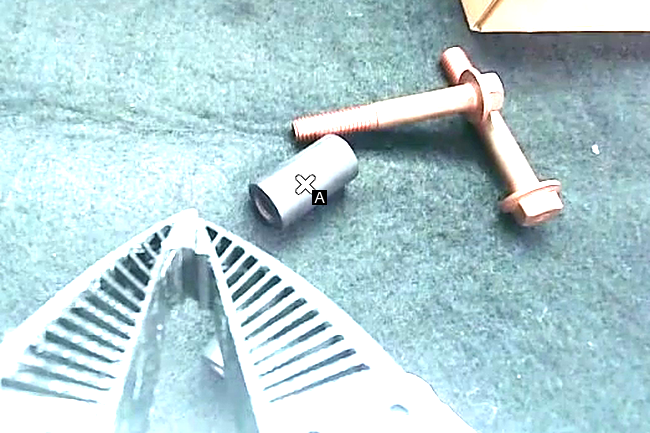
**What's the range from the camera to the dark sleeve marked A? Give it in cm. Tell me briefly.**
17.6 centimeters or so.

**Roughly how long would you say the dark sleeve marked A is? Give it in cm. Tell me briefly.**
Around 3.7 centimeters, longest side.

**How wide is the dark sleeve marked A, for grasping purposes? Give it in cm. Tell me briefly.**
That'd be about 1.7 centimeters.

